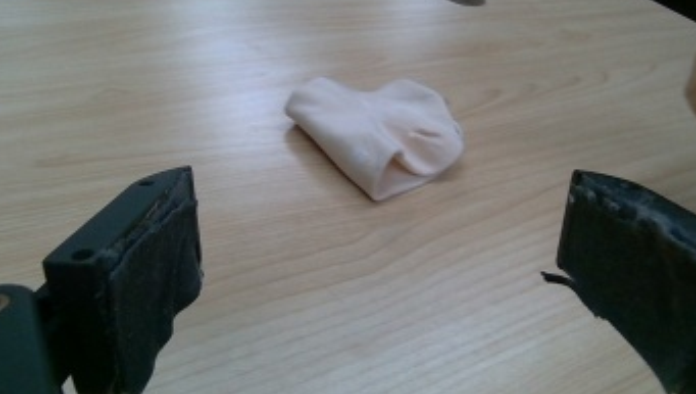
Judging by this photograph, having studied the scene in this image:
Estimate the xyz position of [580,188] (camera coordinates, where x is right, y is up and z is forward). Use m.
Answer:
(0.046, 0.002, 0.089)

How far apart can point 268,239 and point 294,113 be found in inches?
3.35

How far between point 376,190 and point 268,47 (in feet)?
0.552

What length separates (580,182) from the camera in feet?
0.292

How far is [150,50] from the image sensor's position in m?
0.312

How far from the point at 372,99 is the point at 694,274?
0.223 meters

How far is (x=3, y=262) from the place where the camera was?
184 mm

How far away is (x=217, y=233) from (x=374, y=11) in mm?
287

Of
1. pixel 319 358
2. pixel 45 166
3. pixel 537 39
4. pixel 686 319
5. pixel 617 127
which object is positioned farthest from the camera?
pixel 537 39

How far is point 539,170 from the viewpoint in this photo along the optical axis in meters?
0.278

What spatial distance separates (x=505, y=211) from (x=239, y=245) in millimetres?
145

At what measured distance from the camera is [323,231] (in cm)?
22.0

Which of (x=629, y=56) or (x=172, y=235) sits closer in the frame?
(x=172, y=235)

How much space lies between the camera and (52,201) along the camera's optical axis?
209mm

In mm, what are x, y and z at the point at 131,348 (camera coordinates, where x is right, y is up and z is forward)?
(-34, -24, 69)

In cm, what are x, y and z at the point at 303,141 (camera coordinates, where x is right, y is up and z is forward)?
(-2.7, 3.3, 26.5)

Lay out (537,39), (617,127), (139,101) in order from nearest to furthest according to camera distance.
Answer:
(139,101) → (617,127) → (537,39)

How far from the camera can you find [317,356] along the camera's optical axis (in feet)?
0.581

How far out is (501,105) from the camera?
325 millimetres

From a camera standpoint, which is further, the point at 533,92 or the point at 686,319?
the point at 533,92

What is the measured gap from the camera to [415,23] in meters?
0.400

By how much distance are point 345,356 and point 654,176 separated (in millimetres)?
241
